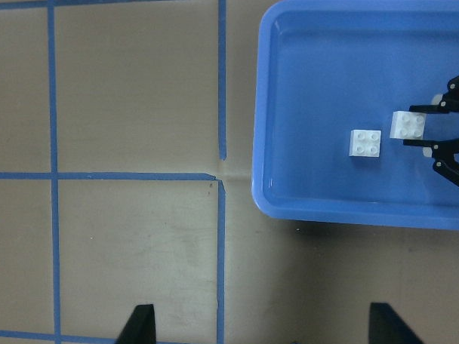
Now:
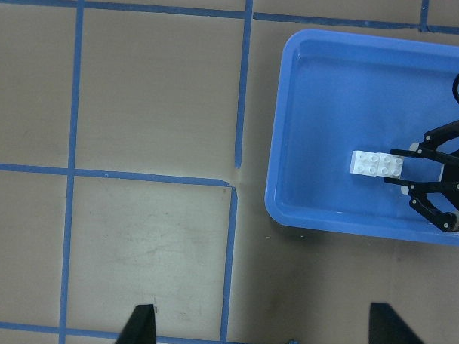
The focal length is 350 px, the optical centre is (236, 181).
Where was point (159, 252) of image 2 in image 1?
[148, 253]
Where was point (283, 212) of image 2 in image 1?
[272, 204]
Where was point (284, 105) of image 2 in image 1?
[265, 87]
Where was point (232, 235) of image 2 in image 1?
[222, 232]
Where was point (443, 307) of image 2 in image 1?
out of view
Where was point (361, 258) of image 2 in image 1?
[365, 250]
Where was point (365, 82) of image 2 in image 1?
[357, 53]
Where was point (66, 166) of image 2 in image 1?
[49, 170]
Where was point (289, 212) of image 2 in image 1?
[280, 203]
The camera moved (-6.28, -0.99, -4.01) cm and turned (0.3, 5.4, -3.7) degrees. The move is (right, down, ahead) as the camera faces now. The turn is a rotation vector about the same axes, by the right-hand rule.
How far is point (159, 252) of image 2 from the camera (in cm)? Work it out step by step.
Match in image 1: (148, 253)
Lens distortion: small
With the camera's turn undone = (148, 253) rotated by (-0.3, -5.4, 3.7) degrees = (107, 250)
Shift in x = 107 - 159 = -52 px
Pixels from centre = 107 - 236 = -129 px
Depth = (focal length · move right - pixels from centre · move ahead) / shift = (350 · (-6.28) - (-129) · (-4.01)) / (-52) = (-2198 - 517.29) / (-52) = -2715.29 / (-52) = 52.2 cm
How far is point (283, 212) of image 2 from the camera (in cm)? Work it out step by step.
Match in image 1: (272, 204)
Lens distortion: small
With the camera's turn undone = (272, 204) rotated by (-0.3, -5.4, 3.7) degrees = (237, 207)
Shift in x = 237 - 283 = -46 px
Pixels from centre = 237 - 236 = 1 px
Depth = (focal length · move right - pixels from centre · move ahead) / shift = (350 · (-6.28) - 1 · (-4.01)) / (-46) = (-2198 - (-4.01)) / (-46) = -2193.99 / (-46) = 47.7 cm
